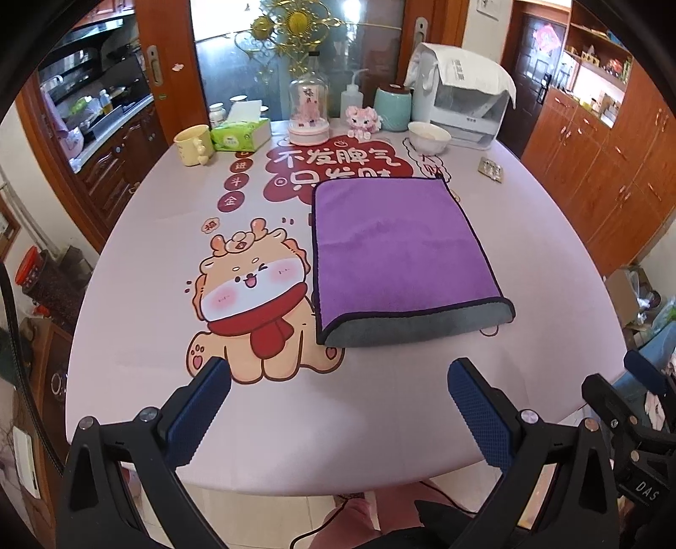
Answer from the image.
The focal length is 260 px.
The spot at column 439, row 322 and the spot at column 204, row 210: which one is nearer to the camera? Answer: The spot at column 439, row 322
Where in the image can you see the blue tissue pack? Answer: Not visible
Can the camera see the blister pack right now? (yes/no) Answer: Yes
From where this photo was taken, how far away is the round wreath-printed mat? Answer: No round wreath-printed mat in this image
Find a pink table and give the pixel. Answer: column 527, row 262
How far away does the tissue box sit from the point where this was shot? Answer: 518 millimeters
